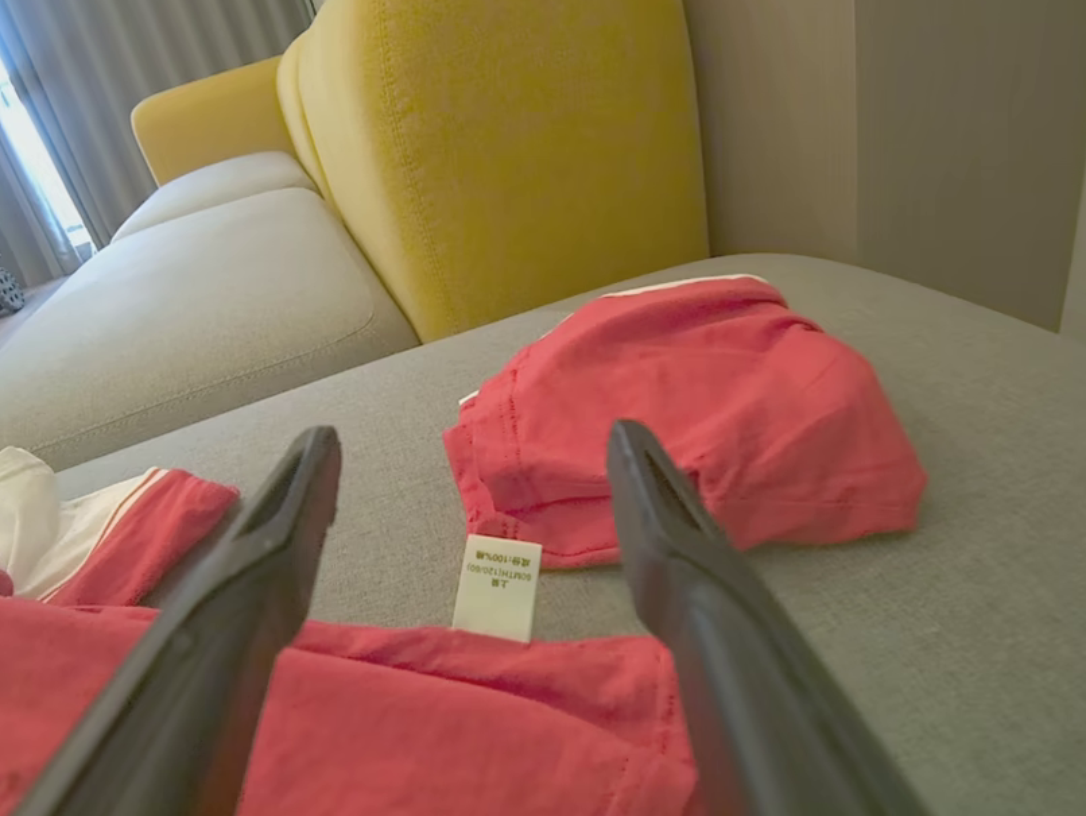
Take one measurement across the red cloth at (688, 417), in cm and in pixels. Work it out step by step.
Physical size ≈ 17.4 cm
Opposite edges: (444, 440), (886, 400)
Size in the image = √((886 - 444)² + (440 - 400)²) = 444 px
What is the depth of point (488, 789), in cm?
17.4
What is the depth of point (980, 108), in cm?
50.5
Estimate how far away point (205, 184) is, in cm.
210.0
